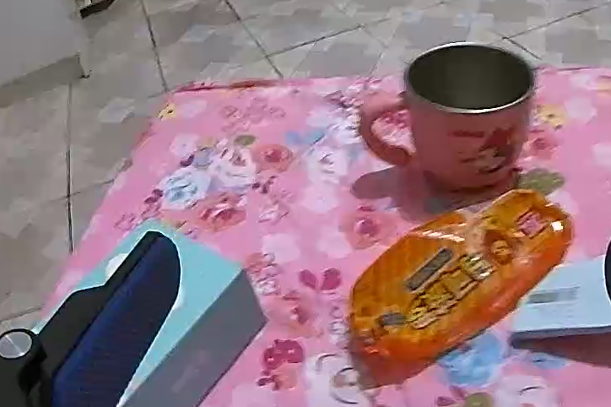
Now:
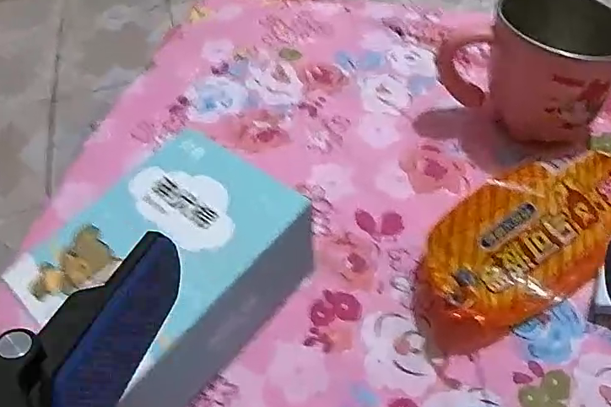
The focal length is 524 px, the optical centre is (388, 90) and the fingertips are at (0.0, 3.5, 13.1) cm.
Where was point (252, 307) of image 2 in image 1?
[205, 360]
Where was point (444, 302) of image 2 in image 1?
[363, 342]
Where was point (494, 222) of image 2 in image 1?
[416, 268]
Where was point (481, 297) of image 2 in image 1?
[401, 334]
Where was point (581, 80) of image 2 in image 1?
[483, 131]
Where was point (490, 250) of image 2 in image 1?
[416, 292]
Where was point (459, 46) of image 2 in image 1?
[379, 115]
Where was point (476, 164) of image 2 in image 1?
[407, 217]
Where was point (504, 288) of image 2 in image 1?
[427, 324]
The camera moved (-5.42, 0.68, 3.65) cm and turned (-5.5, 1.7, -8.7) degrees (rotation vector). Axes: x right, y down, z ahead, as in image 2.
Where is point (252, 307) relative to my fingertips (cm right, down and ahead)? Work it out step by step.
Match in image 1: (205, 360)
Lens distortion: too large to triangulate
Estimated depth ≈ 17.8 cm
Right of the camera ≈ -5.1 cm
Down from the camera ≈ 8.1 cm
From the fingertips = (right, down, depth) - fingertips = (-5.1, 8.1, 17.8) - (0.0, 3.5, 13.1) = (-5.1, 4.6, 4.7) cm
Is that point where the fingertips would close? no
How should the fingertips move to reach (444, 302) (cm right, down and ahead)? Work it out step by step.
Match in image 1: (363, 342)
Lens distortion: too large to triangulate
Estimated depth ≈ 18.7 cm
Right of the camera ≈ 2.1 cm
Down from the camera ≈ 8.1 cm
From the fingertips = (right, down, depth) - fingertips = (2.1, 8.1, 18.7) - (0.0, 3.5, 13.1) = (2.1, 4.6, 5.6) cm
Is that point where the fingertips would close? no
